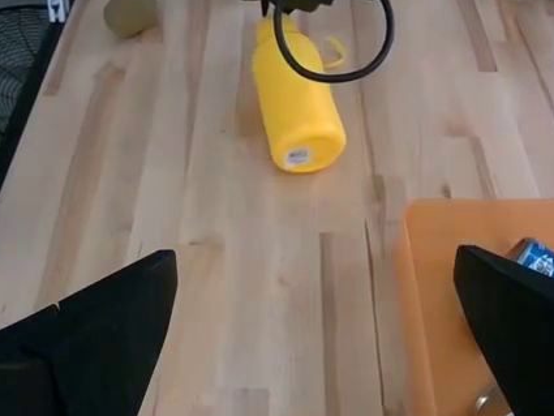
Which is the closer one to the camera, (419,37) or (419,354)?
(419,354)

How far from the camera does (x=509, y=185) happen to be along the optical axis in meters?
0.415

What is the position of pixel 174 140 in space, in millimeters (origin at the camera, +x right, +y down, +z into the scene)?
(-109, -72, 451)

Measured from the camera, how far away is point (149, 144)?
0.449 meters

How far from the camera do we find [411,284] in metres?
0.307

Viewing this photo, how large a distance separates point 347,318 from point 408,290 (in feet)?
0.207

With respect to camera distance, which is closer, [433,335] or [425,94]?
[433,335]

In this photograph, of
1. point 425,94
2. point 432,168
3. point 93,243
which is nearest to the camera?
point 93,243

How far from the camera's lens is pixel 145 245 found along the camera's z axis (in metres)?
0.395

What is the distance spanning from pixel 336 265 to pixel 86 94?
1.120ft

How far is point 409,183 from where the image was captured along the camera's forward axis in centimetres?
41.9

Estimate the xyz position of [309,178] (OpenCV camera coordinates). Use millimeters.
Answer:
(33, -30, 425)

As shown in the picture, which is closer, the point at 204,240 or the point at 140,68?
the point at 204,240

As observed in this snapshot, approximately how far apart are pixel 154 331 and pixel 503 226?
1.165 ft

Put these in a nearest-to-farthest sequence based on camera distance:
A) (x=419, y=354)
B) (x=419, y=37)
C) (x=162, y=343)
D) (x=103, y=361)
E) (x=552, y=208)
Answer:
1. (x=103, y=361)
2. (x=162, y=343)
3. (x=419, y=354)
4. (x=552, y=208)
5. (x=419, y=37)

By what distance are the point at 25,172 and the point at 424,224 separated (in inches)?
15.46

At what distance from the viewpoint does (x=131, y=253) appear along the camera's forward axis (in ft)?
1.283

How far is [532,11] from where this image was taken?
537mm

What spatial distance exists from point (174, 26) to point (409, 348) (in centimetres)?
46.1

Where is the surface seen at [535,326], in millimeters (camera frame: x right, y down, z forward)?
(50, 23, 81)

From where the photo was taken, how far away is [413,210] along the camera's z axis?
337 mm

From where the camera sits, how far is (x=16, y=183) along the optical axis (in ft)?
1.409

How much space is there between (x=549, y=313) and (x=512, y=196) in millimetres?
381
